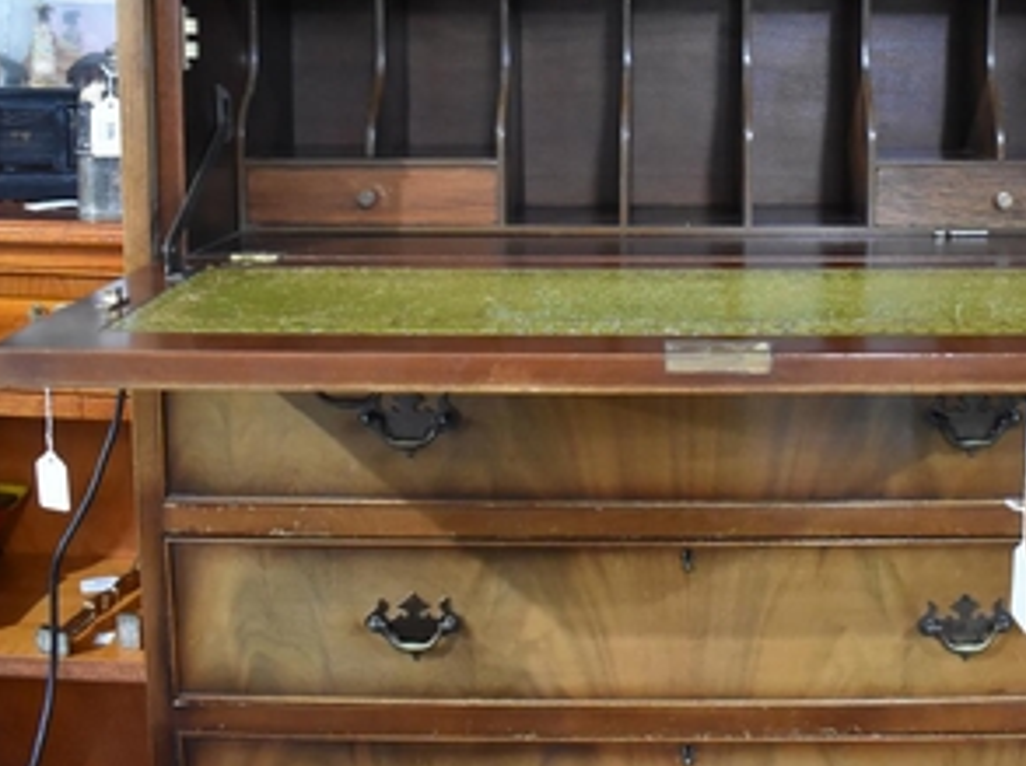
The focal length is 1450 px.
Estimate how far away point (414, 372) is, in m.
0.744
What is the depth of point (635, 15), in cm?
110.6
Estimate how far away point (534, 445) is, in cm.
92.9
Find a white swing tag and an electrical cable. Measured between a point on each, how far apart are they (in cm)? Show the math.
White swing tag: at (50, 463), depth ≈ 87.6 cm
Electrical cable: at (54, 585), depth ≈ 105.0 cm
Gap across the image ≈ 14.0 cm
Depth gap = 105.0 − 87.6 = 17.4 cm
Straight-line distance = √(gap across the image² + depth gap²) = √(14.0² + 17.4²) = 22.3 cm
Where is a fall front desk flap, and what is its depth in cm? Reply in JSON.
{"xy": [691, 330], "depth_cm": 78.3}
